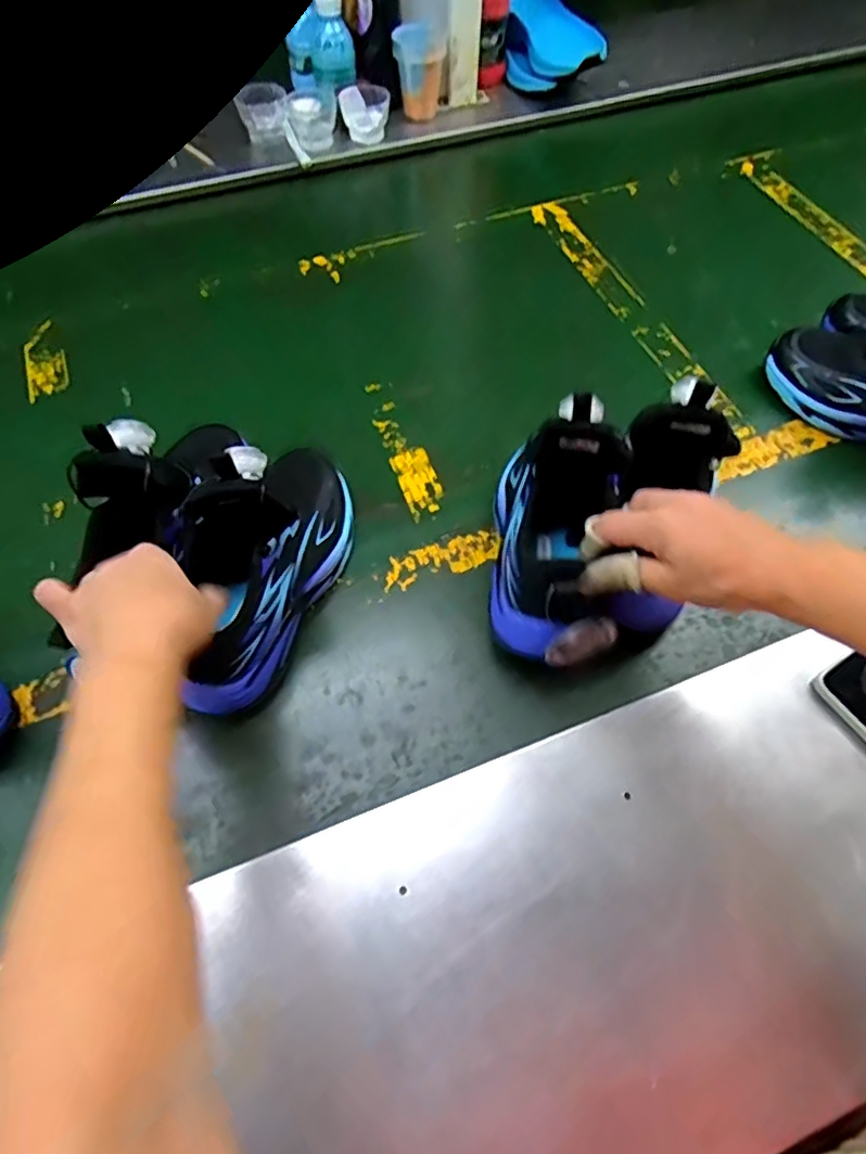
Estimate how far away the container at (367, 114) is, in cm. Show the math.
Endpoints: (363, 82), (363, 147)
Physical span ≈ 8.4 cm
Apparent span = 147 - 82 = 65 px
Focal length ≈ 640 px
Distance = focal length · physical span / apparent span = 640 · 8.4 / 65 = 82.7 cm
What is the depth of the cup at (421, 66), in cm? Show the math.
Endpoints: (415, 22), (425, 122)
Physical span ≈ 13.3 cm
Apparent span = √((425 - 415)² + (122 - 22)²) = 100 px
Distance = focal length · physical span / apparent span = 640 · 13.3 / 100 = 85.1 cm
